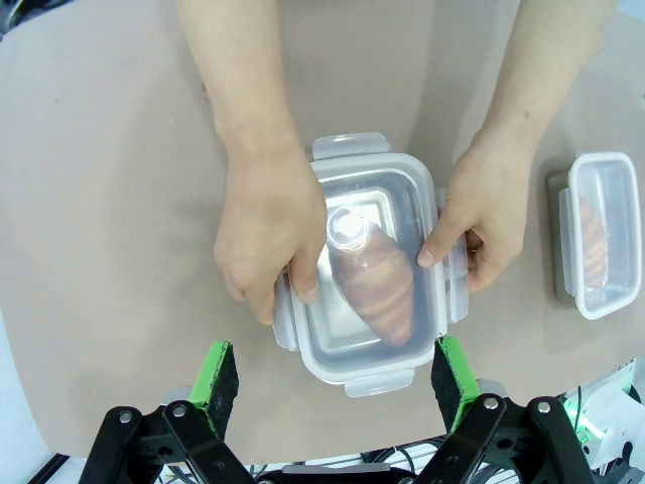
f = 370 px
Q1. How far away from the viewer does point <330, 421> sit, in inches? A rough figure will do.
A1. ~15in

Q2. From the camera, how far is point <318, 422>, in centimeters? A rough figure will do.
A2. ~38cm

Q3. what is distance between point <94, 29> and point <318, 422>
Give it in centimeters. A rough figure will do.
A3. ~54cm

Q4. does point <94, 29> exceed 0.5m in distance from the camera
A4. no

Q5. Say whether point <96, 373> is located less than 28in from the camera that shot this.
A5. yes

